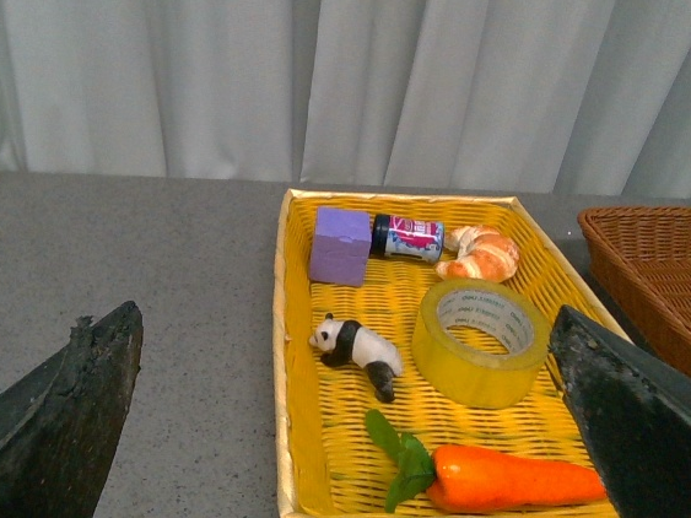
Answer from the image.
Relative to the camera, the purple block sits at a depth of 0.499 metres.
The tape has a depth from the camera of 0.393 metres.
Measured across, the purple block comes to 0.056 metres.
